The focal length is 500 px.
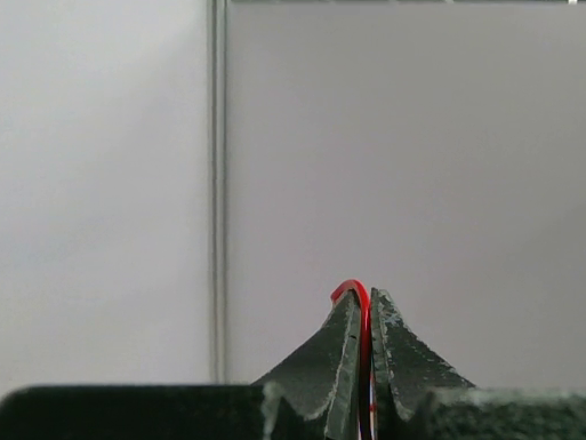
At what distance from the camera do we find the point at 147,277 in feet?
3.031

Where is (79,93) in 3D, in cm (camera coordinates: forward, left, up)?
(75.2, 29.2, 17.5)

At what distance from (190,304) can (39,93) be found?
491 mm

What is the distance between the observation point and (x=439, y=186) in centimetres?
84.0

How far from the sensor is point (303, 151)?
3.151 ft

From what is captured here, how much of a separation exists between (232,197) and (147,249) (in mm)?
218

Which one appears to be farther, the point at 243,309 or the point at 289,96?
the point at 243,309

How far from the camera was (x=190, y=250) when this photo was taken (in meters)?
1.017

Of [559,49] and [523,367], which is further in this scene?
[523,367]

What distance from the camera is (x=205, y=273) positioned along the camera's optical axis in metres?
1.074

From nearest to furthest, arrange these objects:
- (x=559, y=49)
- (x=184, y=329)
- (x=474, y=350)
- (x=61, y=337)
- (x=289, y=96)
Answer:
(x=559, y=49) < (x=61, y=337) < (x=474, y=350) < (x=289, y=96) < (x=184, y=329)

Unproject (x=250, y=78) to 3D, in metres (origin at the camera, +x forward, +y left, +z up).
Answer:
(0.991, 0.077, 0.272)

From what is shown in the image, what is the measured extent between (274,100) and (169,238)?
1.063ft

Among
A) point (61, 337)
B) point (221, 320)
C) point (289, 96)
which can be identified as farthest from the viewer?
point (221, 320)

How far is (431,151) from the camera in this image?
838mm

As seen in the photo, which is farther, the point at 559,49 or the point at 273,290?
the point at 273,290

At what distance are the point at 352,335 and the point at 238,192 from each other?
3.143 feet

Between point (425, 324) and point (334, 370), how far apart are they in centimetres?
86.0

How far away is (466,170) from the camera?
31.99 inches

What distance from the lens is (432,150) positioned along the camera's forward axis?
2.742ft

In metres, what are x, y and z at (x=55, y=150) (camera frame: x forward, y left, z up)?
(0.733, 0.316, 0.093)

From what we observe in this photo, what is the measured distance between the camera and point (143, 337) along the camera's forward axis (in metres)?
0.933

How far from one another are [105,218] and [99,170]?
76mm
